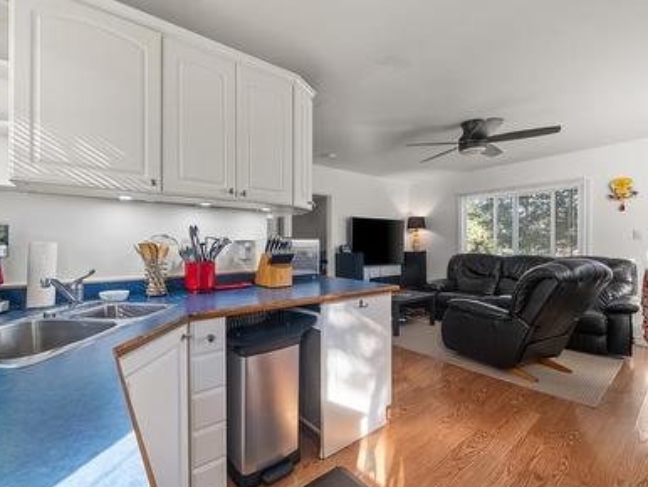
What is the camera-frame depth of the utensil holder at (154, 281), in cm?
175.4
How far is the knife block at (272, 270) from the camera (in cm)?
200.0
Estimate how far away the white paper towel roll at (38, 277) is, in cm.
148.0
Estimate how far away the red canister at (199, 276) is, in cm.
188.9
